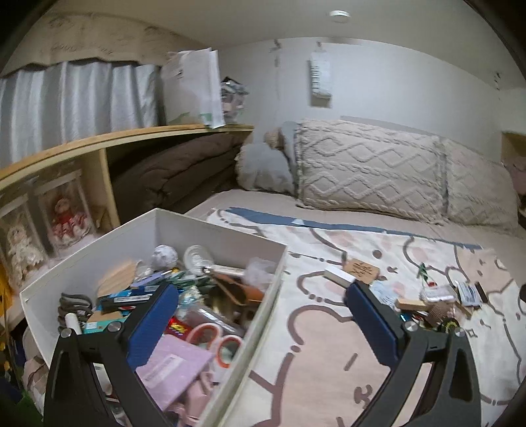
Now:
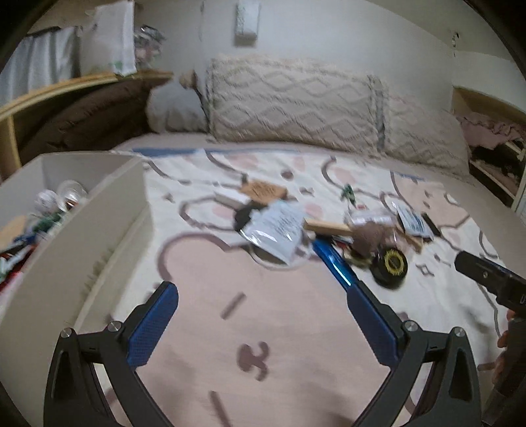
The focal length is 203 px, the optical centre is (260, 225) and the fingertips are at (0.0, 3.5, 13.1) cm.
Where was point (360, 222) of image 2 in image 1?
[432, 300]
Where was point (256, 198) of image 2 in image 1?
[358, 277]
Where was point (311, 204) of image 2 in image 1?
[396, 282]
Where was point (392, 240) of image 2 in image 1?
[452, 312]
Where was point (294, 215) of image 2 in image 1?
[387, 294]
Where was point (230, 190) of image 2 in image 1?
[335, 267]
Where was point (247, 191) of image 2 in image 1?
[349, 270]
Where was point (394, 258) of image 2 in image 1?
[451, 326]
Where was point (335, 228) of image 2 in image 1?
[415, 305]
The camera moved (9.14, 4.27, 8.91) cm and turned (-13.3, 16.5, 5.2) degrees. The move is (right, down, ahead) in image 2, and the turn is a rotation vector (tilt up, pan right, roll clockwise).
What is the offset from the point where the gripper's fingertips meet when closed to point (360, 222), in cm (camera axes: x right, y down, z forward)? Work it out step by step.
In image 1: (432, 300)
Lens distortion: too large to triangulate
Estimated depth ≈ 24.6 cm
Right of the camera ≈ 13.3 cm
Down from the camera ≈ -0.5 cm
Offset = (right, down, depth) - fingertips = (13.3, -0.5, 24.6) - (0.0, 3.5, 13.1) = (13.3, -4.0, 11.5) cm
If I closed now, would that point be between the fingertips? no
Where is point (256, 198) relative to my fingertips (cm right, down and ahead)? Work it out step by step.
In image 1: (358, 277)
Lens distortion: too large to triangulate
Estimated depth ≈ 32.0 cm
Right of the camera = (x - centre x) * depth / focal length = (256 - 260) * 32.0 / 203 = -0.6 cm
Down from the camera = (y - centre y) * depth / focal length = (198 - 225) * 32.0 / 203 = -4.3 cm
Offset = (right, down, depth) - fingertips = (-0.6, -4.3, 32.0) - (0.0, 3.5, 13.1) = (-0.6, -7.8, 18.9) cm
If I closed now, would that point be between the fingertips? no
